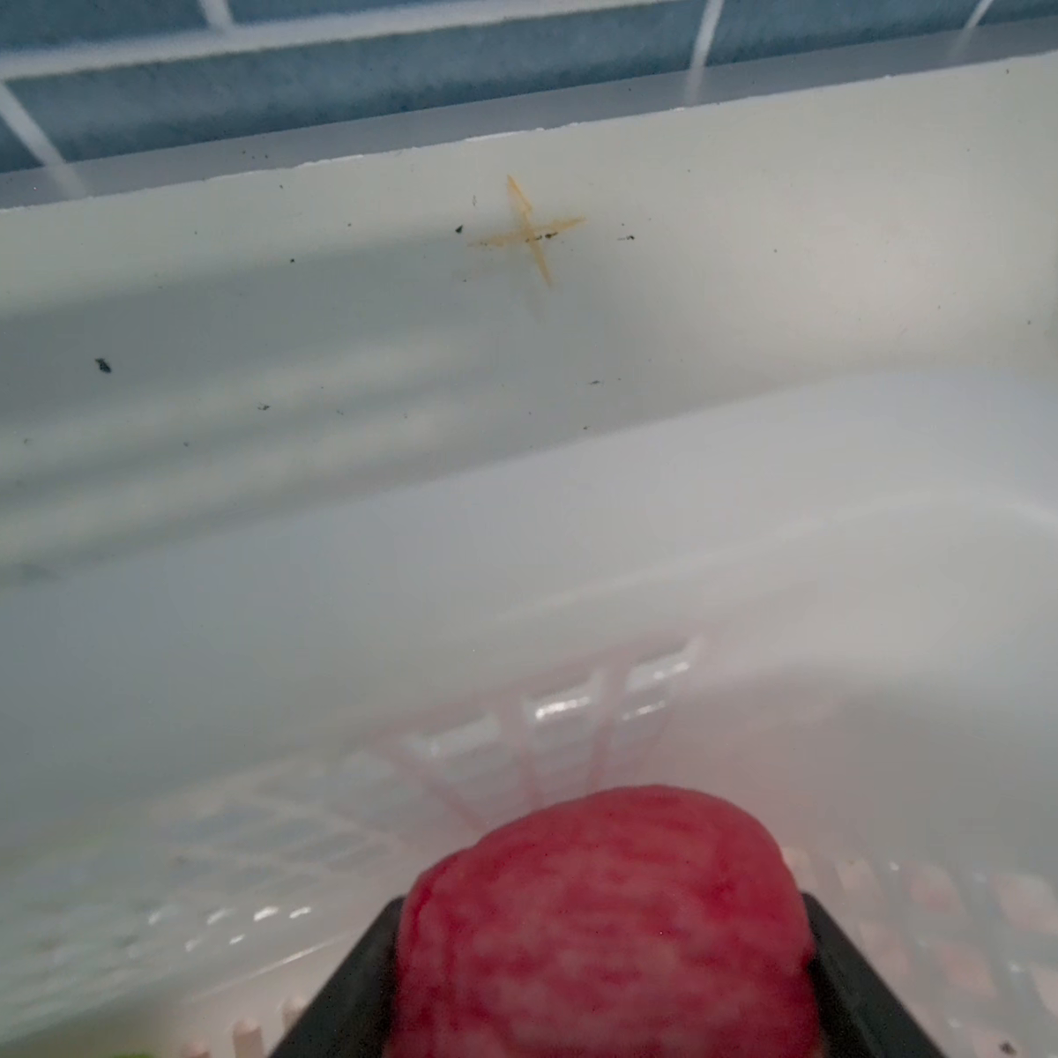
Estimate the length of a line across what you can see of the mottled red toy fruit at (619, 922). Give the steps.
Real size ≈ 5.5 cm
Edges: (401, 922), (807, 922)
Apparent size = 807 − 401 = 406 px
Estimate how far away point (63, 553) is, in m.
0.13
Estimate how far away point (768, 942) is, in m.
0.08
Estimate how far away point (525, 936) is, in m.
0.07
